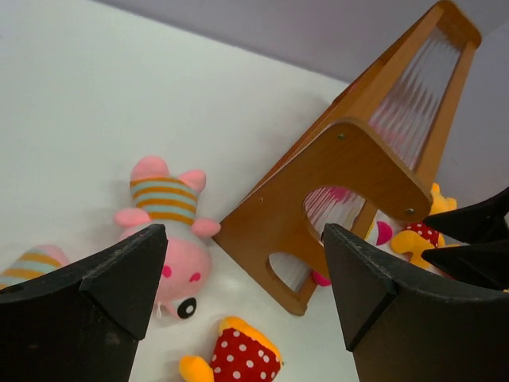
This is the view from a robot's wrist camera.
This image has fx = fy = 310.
Query: Of the two sideways gaps around the pink stuffed toy at <165, 199>, is the gap to the left border the larger one?
Result: No.
Query: To reach the pink stuffed toy at <165, 199> starting at the yellow-orange stuffed toy at <244, 356>, which would be the wrong way to move in the image, right or left?
Result: Right.
